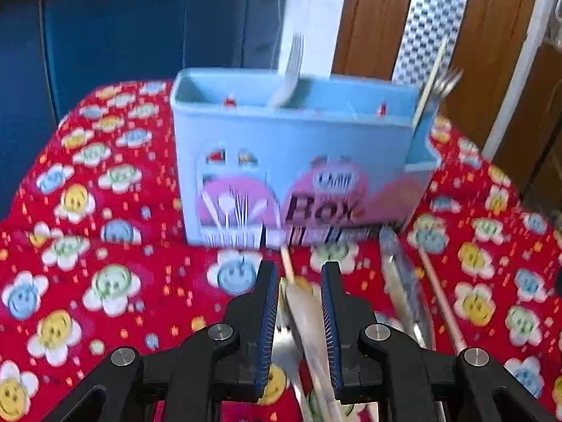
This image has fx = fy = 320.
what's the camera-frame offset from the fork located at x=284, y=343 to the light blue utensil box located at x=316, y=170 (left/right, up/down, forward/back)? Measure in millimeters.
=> Right by 19mm, up by 102mm, forward by 24mm.
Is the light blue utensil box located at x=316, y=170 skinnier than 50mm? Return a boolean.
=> False
